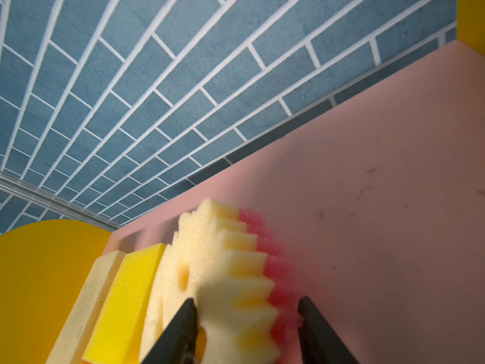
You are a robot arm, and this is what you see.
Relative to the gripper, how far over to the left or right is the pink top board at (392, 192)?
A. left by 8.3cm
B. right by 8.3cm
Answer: B
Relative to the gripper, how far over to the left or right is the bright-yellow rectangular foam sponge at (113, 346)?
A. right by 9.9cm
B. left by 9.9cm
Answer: B
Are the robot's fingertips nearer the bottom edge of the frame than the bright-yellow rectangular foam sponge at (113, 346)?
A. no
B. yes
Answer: A
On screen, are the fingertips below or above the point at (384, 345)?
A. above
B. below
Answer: A
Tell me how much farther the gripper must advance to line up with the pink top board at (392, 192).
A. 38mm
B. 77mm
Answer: A
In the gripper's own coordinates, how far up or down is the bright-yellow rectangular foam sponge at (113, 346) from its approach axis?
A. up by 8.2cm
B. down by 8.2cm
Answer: B
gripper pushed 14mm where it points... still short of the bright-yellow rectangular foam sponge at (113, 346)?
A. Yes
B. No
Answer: A
